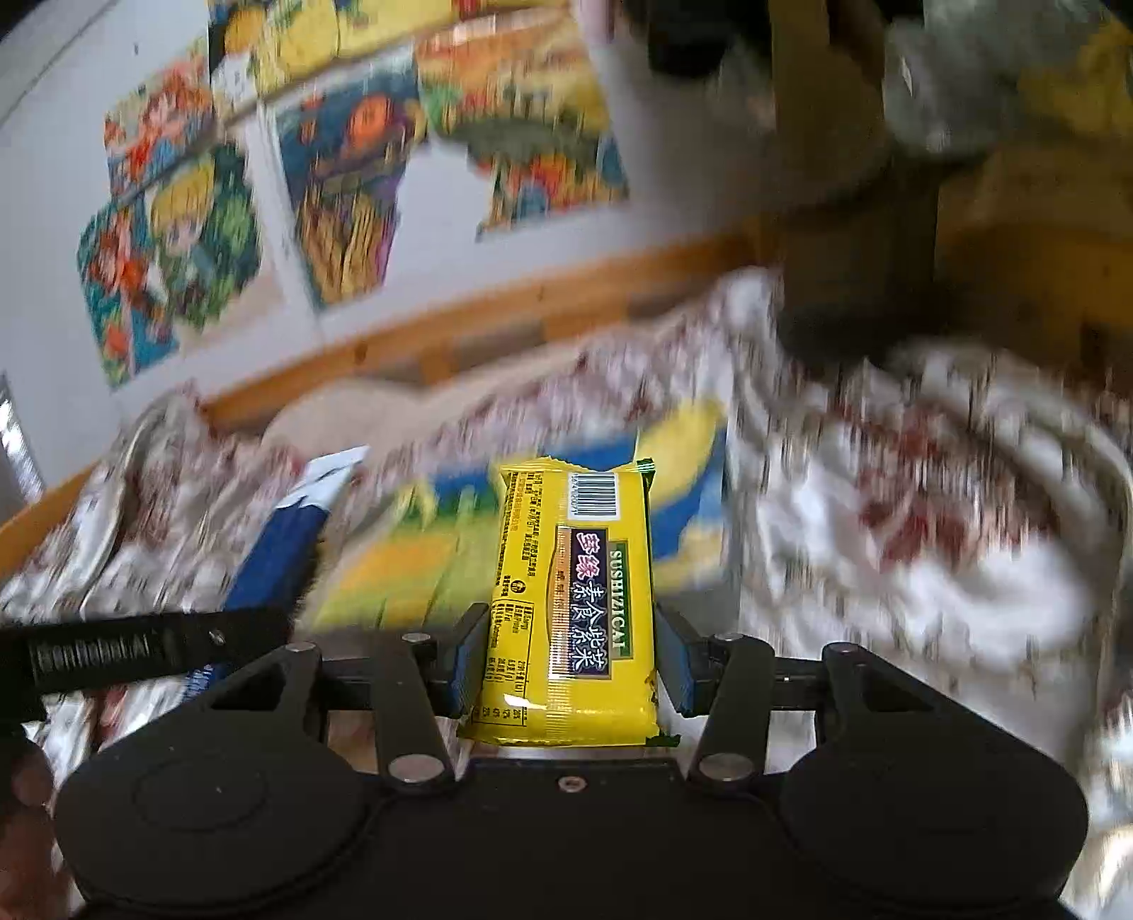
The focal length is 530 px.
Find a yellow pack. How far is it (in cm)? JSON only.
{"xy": [568, 672], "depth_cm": 11.4}
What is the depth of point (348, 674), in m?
0.084
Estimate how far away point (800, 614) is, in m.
0.277
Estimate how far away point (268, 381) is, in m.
0.737
